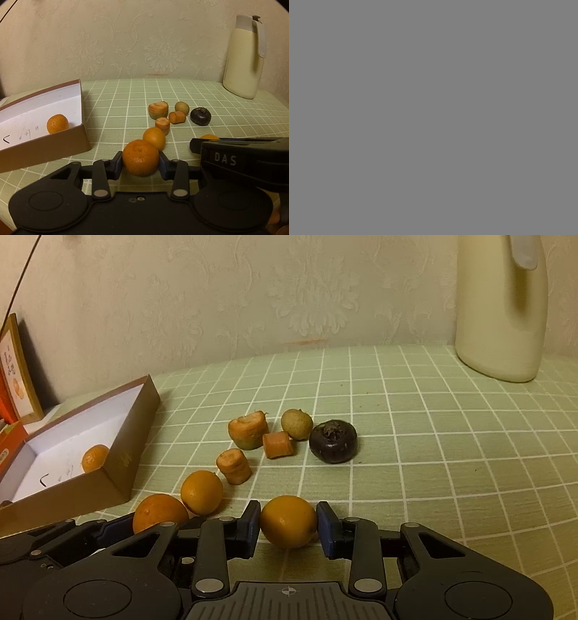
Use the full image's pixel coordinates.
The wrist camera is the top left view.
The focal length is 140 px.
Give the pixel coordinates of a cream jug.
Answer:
(243,59)

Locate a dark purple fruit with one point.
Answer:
[200, 116]

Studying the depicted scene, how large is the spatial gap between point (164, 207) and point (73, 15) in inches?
20.06

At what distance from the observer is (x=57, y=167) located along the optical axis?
151mm

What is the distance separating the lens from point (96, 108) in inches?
10.91

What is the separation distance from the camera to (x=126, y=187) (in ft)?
0.45

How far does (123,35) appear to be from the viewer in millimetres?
363

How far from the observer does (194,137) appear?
8.10 inches

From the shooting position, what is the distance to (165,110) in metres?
0.23

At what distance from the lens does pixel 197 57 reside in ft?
1.34

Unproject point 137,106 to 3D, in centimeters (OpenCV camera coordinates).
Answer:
(-1.4, -2.4, 28.3)

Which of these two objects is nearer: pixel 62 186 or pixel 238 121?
pixel 62 186

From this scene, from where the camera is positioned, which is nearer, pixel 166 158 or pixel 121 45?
pixel 166 158

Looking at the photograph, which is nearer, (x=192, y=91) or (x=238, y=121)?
(x=238, y=121)

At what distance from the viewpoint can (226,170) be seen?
7.1 cm

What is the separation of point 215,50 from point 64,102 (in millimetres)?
507

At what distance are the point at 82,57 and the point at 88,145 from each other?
350 mm

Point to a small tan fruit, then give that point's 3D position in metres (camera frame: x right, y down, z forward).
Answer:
[181, 107], at (0.068, -0.019, 0.238)

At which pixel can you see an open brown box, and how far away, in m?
(54, 146), 0.148 m

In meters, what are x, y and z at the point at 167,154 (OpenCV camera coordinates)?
(0.032, 0.051, 0.177)

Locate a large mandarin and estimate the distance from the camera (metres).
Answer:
[140, 154], 0.129 metres

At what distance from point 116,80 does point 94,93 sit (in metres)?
0.09
